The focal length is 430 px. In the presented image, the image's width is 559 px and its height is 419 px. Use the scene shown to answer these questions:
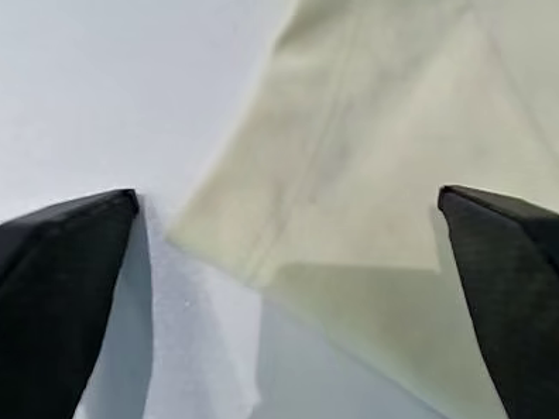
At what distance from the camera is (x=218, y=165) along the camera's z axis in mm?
108

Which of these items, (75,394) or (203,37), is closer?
(75,394)

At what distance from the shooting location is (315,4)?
0.391ft

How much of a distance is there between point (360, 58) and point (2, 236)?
9.4cm

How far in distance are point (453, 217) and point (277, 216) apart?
0.136ft

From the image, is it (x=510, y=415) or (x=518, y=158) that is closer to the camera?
(x=510, y=415)

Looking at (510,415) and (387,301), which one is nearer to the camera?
(510,415)

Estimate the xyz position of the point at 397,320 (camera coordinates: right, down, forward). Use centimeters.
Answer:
(2.9, 2.7, 10.5)

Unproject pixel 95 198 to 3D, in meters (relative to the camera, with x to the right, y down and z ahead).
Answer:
(-0.036, -0.002, 0.088)

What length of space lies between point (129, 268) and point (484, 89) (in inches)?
4.28

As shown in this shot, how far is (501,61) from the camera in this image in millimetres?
125

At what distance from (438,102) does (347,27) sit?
34 mm

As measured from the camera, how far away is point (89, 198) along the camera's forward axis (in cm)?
8.8

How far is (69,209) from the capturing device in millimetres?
81

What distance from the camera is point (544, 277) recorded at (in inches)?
2.33

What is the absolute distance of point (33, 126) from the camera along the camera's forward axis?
0.352 feet

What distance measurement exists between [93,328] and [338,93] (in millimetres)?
80

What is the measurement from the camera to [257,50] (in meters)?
0.117

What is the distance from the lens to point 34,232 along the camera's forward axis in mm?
71

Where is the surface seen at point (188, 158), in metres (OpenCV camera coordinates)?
(-0.022, -0.013, 0.108)

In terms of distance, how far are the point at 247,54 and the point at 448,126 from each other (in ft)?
0.196
